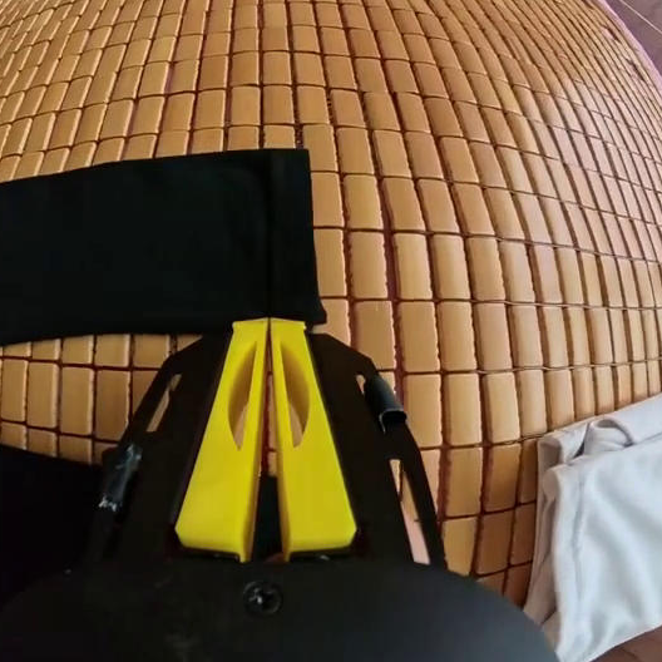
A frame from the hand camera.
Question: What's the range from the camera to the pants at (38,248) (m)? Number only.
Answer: 0.160

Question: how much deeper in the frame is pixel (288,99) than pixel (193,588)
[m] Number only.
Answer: 0.160

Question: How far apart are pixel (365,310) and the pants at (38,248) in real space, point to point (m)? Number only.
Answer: 0.199

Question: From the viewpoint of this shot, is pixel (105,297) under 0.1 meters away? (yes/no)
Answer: no

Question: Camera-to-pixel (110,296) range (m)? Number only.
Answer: 0.163

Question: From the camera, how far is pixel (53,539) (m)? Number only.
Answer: 0.134

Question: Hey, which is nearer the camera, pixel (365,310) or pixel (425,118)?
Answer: pixel (365,310)

